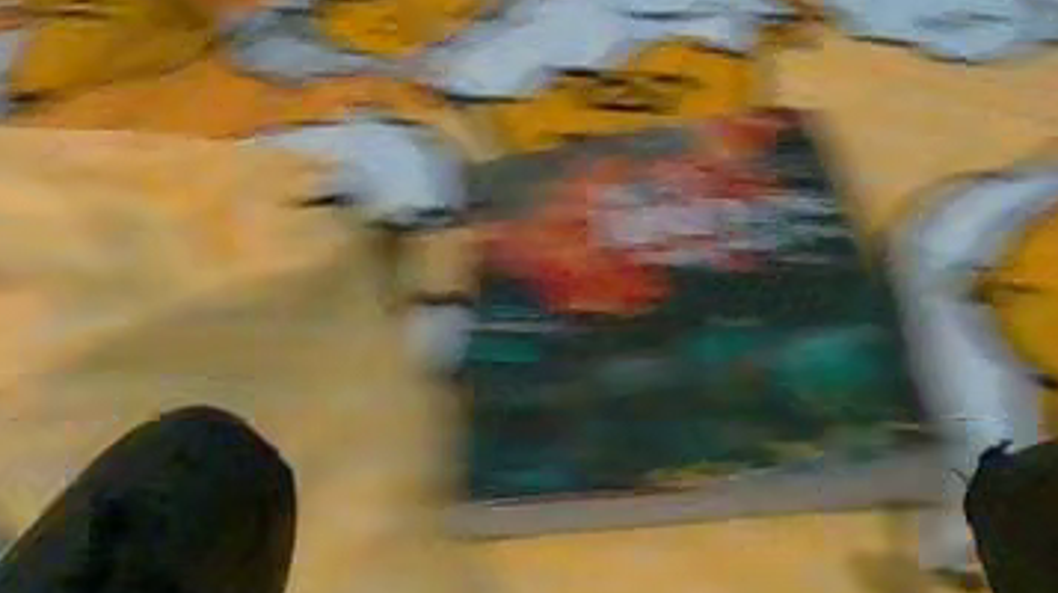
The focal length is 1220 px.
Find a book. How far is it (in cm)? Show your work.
Pixel: (689, 357)
Edge pixels: (468, 338), (894, 302)
Apparent size = √((894 - 468)² + (338 - 302)²) = 428 px
Real size ≈ 13.1 cm
Depth = focal length × real size / apparent size = 1220 × 13.1 / 428 = 37.3 cm
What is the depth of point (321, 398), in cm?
32.9
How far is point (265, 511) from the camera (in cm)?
9.7
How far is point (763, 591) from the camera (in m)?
0.301
